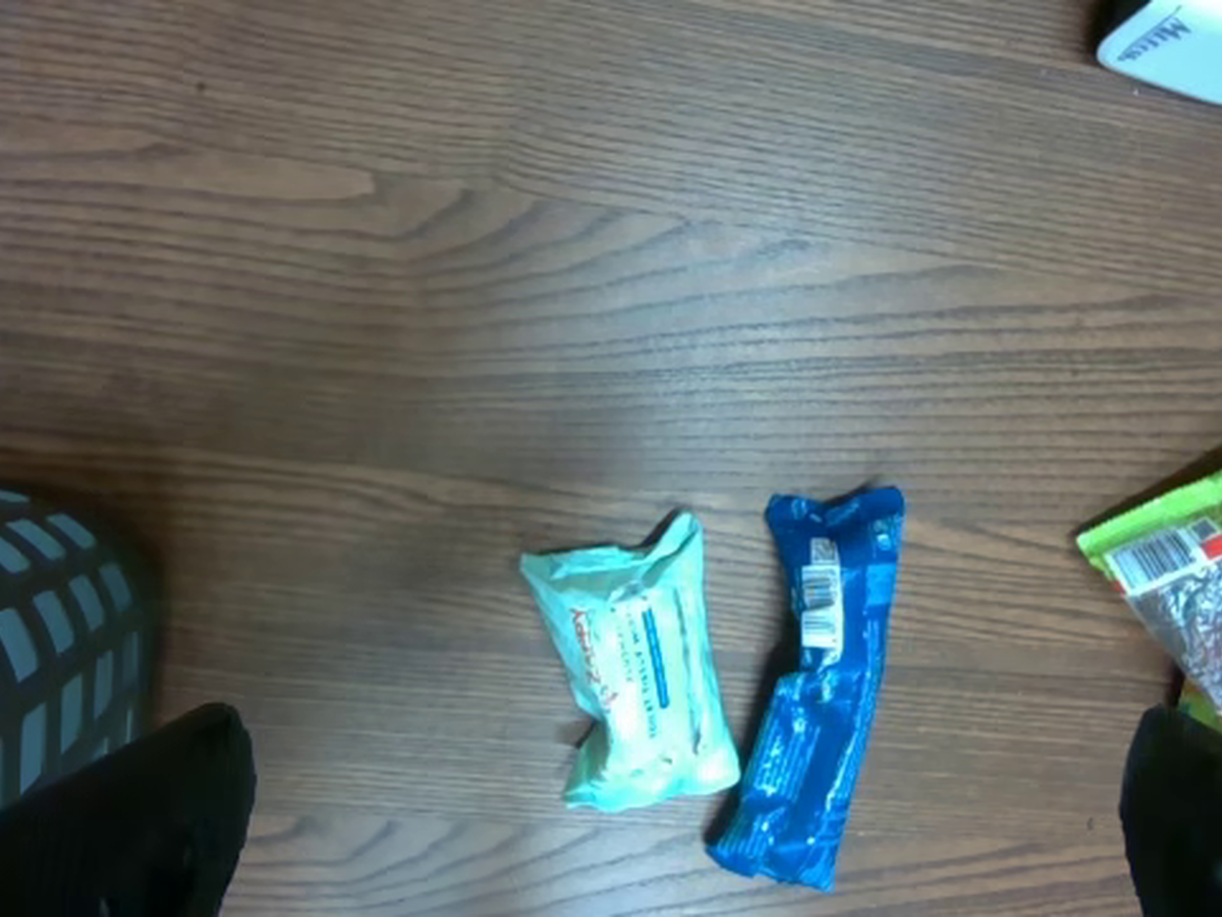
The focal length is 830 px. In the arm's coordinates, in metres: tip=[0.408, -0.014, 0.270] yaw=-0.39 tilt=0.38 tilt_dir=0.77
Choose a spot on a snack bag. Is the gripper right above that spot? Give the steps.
Snack bag: pixel (617, 594)
Going straight down, the gripper lands at: (575, 469)
Error right in the picture ≈ 0.015 m
Error up in the picture ≈ -0.048 m
Picture right, in the arm's axes = (cos(yaw), sin(yaw)) = (cos(-0.39), sin(-0.39)) = (0.925, -0.380)
Picture up, in the arm's axes = (-sin(yaw), cos(yaw)) = (0.380, 0.925)
Move = error right · picture right + error up · picture up = 0.015 · (0.925, -0.380) + (-0.048) · (0.380, 0.925) = (-0.004, -0.050) m
Target = tip + move = (0.408, -0.014) + (-0.004, -0.050) = (0.404, -0.064) m
Distance to move = √((-0.004)² + (-0.050)²) = 0.050 m
Lined up (within 0.02 m)? 0.050 ≥ 0.02, so no
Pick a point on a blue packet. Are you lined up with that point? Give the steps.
Blue packet: pixel (833, 536)
Going straight down, the gripper lands at: (575, 469)
Error right in the picture ≈ 0.111 m
Error up in the picture ≈ -0.028 m
Picture right, in the arm's axes = (cos(yaw), sin(yaw)) = (cos(-0.39), sin(-0.39)) = (0.925, -0.380)
Picture up, in the arm's axes = (-sin(yaw), cos(yaw)) = (0.380, 0.925)
Move = error right · picture right + error up · picture up = 0.111 · (0.925, -0.380) + (-0.028) · (0.380, 0.925) = (0.092, -0.068) m
Target = tip + move = (0.408, -0.014) + (0.092, -0.068) = (0.500, -0.082) m
Distance to move = √(0.092² + (-0.068)²) = 0.114 m
Lined up (within 0.02 m)? 0.114 ≥ 0.02, so no
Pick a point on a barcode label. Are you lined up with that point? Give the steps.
Barcode label: pixel (1162, 556)
Going straight down, the gripper lands at: (575, 469)
Error right in the picture ≈ 0.275 m
Error up in the picture ≈ -0.043 m
Picture right, in the arm's axes = (cos(yaw), sin(yaw)) = (cos(-0.39), sin(-0.39)) = (0.925, -0.380)
Picture up, in the arm's axes = (-sin(yaw), cos(yaw)) = (0.380, 0.925)
Move = error right · picture right + error up · picture up = 0.275 · (0.925, -0.380) + (-0.043) · (0.380, 0.925) = (0.238, -0.144) m
Target = tip + move = (0.408, -0.014) + (0.238, -0.144) = (0.646, -0.158) m
Distance to move = √(0.238² + (-0.144)²) = 0.278 m
Lined up (within 0.02 m)? 0.278 ≥ 0.02, so no
